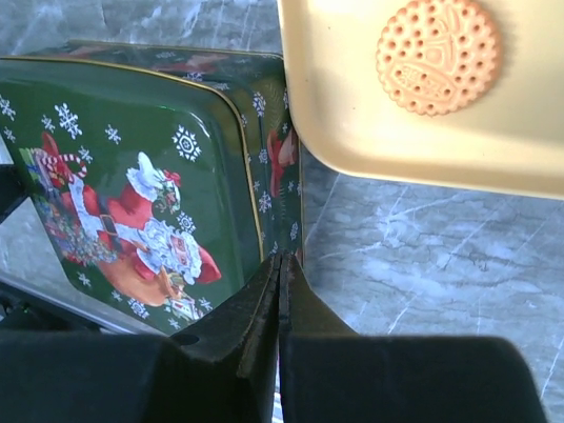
in the picture how much farther away point (170, 12) is than point (538, 183) Answer: Around 0.047 metres deeper.
For the log: distance between point (506, 247) and point (170, 12)? Answer: The distance is about 0.215 metres.
What is the true 3D distance from point (41, 99) to point (443, 187)? Answer: Best guess: 0.204 metres.
Next, the distance between point (132, 53) and point (538, 183). Answer: Around 0.206 metres.
camera to point (506, 247) distance pls Answer: 0.206 metres from the camera.
How far away does point (132, 53) sit from the point where this was shot? Answer: Estimated at 0.217 metres.
